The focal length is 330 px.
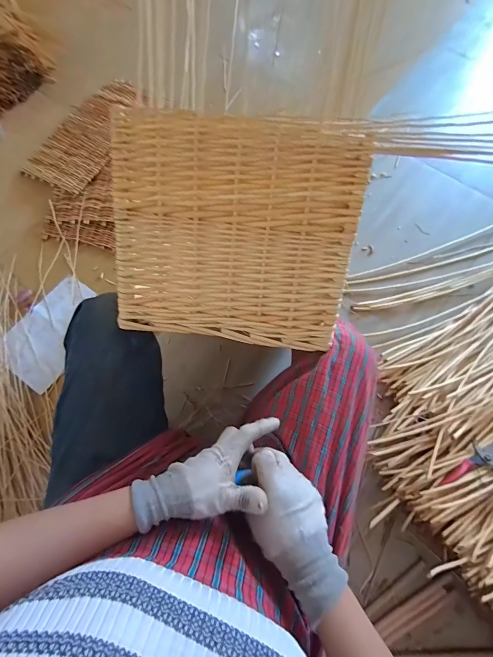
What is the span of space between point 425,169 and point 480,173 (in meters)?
0.166

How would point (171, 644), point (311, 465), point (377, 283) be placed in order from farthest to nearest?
point (377, 283) → point (311, 465) → point (171, 644)

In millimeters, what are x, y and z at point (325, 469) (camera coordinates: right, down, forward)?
(107, 191, 449)

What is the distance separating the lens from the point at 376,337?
926mm

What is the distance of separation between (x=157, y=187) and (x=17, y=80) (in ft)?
4.359

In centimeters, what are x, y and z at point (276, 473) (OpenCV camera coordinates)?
(3.7, 17.4, 39.7)

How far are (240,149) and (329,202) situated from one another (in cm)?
13.1

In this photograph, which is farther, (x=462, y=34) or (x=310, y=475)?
(x=462, y=34)

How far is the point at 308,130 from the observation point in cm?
40.2

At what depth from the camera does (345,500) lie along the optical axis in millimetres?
442

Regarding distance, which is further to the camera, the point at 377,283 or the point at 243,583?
the point at 377,283

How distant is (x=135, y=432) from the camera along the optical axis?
0.510 metres

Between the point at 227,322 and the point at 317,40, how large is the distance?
175.0cm

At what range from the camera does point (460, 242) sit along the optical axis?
101.6 centimetres

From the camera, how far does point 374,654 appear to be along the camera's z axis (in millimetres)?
338

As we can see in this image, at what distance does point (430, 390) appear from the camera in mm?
826

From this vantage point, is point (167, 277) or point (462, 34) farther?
point (462, 34)

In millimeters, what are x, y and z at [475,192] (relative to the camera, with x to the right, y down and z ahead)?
(774, -461, 1119)

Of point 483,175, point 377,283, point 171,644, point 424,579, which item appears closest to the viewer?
point 171,644

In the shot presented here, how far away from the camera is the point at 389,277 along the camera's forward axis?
1005 mm

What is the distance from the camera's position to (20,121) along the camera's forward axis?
1260 millimetres

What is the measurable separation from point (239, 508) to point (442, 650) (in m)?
0.712

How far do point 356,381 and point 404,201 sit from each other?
2.877 feet
